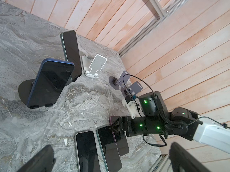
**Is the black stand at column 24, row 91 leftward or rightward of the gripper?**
Left.

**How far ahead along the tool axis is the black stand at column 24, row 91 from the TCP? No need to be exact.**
Approx. 225 millimetres.

